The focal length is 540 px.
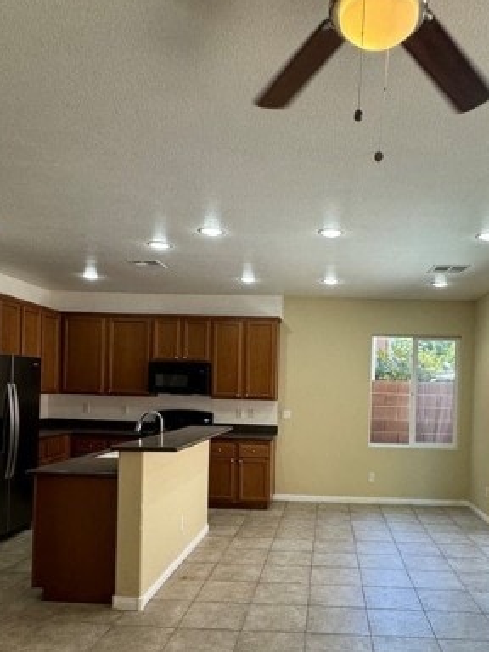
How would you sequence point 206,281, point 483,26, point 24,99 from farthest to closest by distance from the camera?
point 206,281
point 24,99
point 483,26

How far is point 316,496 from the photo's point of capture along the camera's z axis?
271 inches

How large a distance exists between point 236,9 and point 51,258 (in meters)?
4.20

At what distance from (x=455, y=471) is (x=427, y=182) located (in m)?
4.76

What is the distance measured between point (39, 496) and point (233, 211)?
239 centimetres

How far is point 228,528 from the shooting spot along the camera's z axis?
554 centimetres

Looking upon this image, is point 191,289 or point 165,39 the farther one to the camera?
point 191,289

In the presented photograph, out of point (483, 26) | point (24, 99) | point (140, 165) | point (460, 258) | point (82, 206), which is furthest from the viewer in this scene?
point (460, 258)

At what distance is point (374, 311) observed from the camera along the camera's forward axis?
702 centimetres

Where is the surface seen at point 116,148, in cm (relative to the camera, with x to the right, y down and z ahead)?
(-62, -87, 302)

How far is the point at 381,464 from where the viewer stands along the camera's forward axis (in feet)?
22.2

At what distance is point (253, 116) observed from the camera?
8.35 feet

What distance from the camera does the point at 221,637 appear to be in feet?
9.85

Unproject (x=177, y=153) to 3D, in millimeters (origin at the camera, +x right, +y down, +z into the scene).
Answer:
(-319, -860, 3014)

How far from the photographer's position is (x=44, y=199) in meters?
3.90

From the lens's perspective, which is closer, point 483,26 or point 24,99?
point 483,26

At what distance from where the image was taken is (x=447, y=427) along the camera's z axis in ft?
22.2

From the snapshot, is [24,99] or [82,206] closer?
[24,99]

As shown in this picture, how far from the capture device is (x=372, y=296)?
6.87m

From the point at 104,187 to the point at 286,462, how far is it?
14.8ft

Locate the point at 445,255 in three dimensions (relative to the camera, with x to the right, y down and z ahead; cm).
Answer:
(178, -59, 466)

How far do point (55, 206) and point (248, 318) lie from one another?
330 cm

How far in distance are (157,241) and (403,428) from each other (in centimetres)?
403
